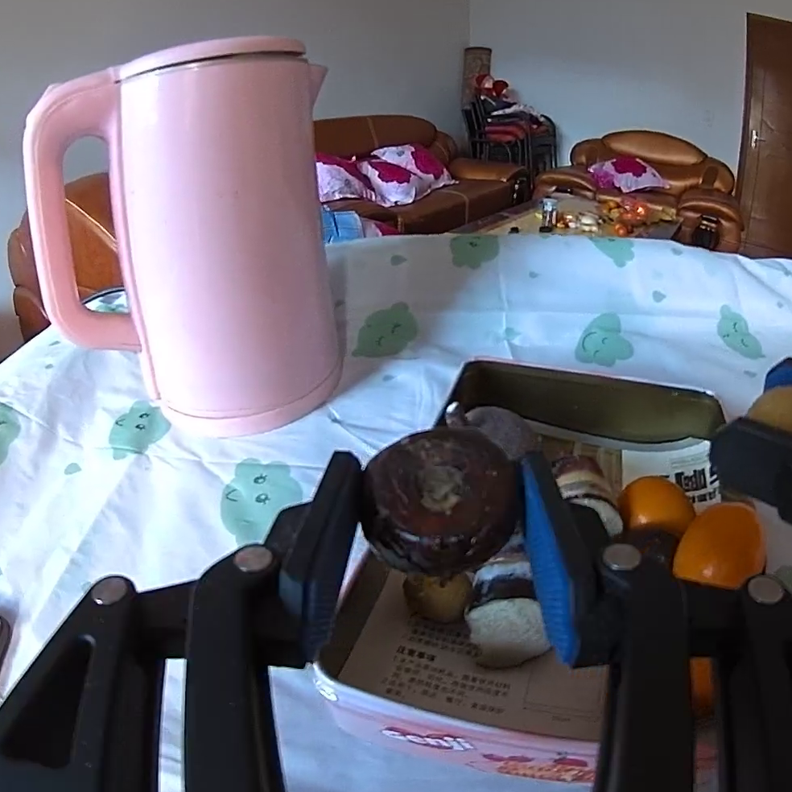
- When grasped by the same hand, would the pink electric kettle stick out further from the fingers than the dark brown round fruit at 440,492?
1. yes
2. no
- 1. yes
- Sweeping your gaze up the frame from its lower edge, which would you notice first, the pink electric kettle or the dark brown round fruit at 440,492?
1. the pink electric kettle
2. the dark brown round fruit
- 2. the dark brown round fruit
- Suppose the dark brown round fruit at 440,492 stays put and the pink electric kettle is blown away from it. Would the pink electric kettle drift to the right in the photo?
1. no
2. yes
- 1. no
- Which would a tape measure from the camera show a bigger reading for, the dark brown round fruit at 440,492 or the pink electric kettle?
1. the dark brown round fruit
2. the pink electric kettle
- 2. the pink electric kettle
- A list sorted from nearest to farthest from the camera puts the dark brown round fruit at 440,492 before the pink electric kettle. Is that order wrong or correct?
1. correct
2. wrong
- 1. correct
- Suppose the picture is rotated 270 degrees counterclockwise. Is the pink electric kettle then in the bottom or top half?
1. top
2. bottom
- 1. top
